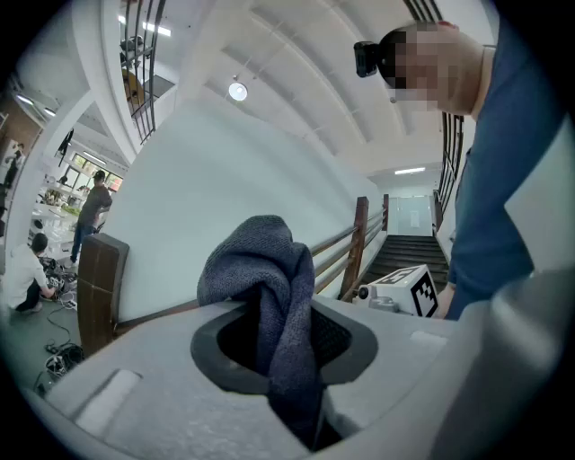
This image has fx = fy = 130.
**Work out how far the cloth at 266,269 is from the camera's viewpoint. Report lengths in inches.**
3.4 inches

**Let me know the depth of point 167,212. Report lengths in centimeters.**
47.4 centimeters

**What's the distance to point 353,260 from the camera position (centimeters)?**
160.1 centimeters

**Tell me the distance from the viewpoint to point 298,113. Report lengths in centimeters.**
339.5 centimeters

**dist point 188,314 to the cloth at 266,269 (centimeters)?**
5.7 centimeters

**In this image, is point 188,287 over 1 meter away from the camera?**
no

